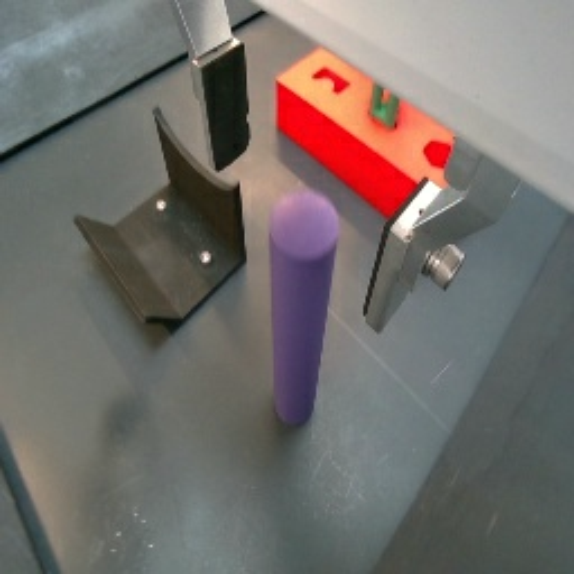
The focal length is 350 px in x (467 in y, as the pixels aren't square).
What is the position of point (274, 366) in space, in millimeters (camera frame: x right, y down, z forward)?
(-4, 39, 231)

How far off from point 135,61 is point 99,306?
11.65 inches

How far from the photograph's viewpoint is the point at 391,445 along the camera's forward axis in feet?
0.861

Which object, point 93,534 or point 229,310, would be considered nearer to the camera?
point 93,534

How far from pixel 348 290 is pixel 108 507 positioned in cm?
23.2

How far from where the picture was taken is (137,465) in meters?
0.255

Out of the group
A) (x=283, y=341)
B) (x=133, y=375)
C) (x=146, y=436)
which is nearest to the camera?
(x=283, y=341)

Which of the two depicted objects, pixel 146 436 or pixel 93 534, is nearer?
pixel 93 534

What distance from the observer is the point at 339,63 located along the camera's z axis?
41.5 centimetres

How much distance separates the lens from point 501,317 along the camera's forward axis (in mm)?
314

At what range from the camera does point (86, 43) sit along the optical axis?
450 mm

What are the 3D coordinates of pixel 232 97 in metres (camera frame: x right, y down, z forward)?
(-0.021, -0.061, 0.149)

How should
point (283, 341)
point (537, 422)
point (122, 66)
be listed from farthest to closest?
point (122, 66)
point (537, 422)
point (283, 341)

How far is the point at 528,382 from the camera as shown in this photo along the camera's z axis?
9.85 inches

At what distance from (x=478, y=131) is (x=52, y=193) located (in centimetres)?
43.4

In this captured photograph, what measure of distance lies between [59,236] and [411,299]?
354mm

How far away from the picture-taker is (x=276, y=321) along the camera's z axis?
0.192 metres

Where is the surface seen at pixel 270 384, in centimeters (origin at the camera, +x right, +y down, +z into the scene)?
(-0.8, 6.0, 28.5)

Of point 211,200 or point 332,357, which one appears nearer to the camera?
point 332,357

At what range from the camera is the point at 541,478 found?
199 millimetres

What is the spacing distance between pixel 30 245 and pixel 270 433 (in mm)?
284

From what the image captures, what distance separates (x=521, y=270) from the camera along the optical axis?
33.8 cm

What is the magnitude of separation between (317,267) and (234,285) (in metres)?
0.183
